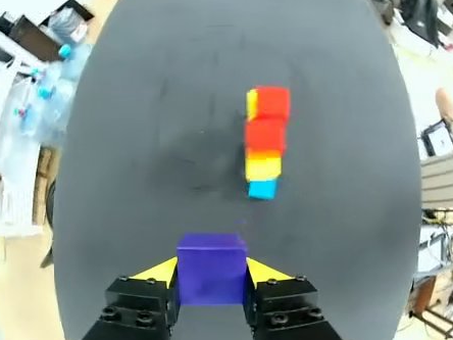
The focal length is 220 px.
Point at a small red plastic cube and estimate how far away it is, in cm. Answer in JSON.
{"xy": [263, 133], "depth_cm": 17.6}
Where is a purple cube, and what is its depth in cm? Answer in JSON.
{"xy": [211, 258], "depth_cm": 8.9}
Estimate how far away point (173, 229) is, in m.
0.299
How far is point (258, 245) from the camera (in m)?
0.277
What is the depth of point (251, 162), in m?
0.201
